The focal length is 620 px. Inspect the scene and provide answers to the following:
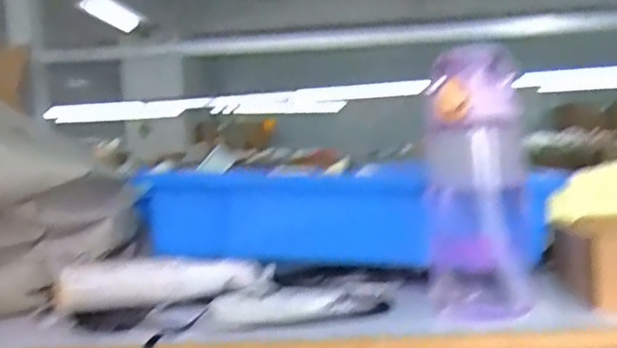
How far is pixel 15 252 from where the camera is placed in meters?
0.510

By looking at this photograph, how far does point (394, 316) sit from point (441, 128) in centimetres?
14.4

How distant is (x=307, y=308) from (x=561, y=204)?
444 mm

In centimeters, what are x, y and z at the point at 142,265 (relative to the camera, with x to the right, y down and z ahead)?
(-14.0, 7.7, 51.9)

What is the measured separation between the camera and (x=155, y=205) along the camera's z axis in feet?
1.929

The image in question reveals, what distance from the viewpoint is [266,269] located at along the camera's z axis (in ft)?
1.808

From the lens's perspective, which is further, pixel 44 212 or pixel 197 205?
pixel 197 205

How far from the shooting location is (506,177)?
0.445 metres

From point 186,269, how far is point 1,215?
151 millimetres

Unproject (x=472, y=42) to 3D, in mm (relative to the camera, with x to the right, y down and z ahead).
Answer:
(309, -248, 1164)

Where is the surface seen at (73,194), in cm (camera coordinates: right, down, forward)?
(-19.7, 1.7, 51.7)

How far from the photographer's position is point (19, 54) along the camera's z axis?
1.070 m

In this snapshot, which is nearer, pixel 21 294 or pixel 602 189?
pixel 21 294

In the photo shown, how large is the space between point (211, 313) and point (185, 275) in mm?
65

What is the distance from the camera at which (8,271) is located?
0.513 m

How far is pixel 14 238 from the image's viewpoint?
50.1 centimetres

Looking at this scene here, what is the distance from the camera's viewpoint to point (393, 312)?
0.468 metres

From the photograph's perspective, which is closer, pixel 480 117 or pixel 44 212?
pixel 480 117

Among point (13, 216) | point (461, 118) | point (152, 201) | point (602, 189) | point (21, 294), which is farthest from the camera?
point (602, 189)

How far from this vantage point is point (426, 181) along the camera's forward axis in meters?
0.477

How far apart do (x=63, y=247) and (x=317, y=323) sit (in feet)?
0.802

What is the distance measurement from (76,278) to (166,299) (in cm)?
7.4

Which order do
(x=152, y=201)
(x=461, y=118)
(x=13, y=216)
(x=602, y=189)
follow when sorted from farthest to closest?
(x=602, y=189), (x=152, y=201), (x=13, y=216), (x=461, y=118)
